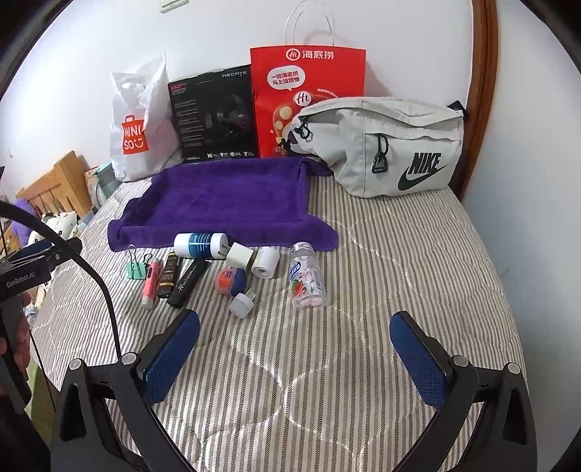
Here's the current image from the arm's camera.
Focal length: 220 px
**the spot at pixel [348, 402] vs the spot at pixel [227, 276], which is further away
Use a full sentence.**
Between the spot at pixel [348, 402] and the spot at pixel [227, 276], the one lying at greater depth is the spot at pixel [227, 276].

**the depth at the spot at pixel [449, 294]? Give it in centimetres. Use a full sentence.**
From the viewpoint of this photo, the spot at pixel [449, 294] is 25.0 cm away.

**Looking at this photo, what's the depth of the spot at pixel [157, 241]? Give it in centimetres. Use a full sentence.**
Seen from the camera, the spot at pixel [157, 241] lies at a depth of 31.4 cm.

